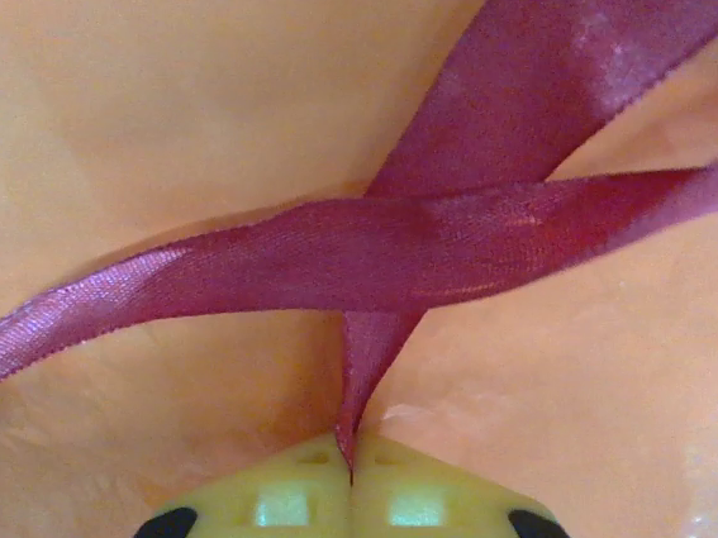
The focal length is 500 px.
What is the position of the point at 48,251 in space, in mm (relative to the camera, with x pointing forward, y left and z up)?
(86, 55, 3)

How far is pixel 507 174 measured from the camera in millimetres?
84

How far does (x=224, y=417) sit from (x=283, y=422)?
0.038 ft

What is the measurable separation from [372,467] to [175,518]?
0.03 metres

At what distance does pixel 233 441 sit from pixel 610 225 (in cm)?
8.2

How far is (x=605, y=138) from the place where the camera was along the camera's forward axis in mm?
84

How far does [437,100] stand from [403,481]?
0.197ft

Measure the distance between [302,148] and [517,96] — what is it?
3.7cm

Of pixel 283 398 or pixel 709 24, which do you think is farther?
pixel 283 398

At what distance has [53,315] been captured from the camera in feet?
0.28

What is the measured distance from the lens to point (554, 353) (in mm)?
96

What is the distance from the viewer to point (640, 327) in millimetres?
97

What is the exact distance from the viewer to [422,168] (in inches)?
3.34

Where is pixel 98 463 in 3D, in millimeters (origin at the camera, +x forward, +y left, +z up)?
(95, 51, -38)

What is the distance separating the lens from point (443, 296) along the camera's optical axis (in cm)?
8.8

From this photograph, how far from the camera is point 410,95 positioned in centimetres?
8.8

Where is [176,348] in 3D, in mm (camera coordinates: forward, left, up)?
(93, 34, -15)

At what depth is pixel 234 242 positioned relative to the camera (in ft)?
0.28

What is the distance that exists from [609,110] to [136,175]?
3.12 inches

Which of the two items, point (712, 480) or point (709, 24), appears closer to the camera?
point (709, 24)

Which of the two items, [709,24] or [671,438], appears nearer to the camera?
[709,24]
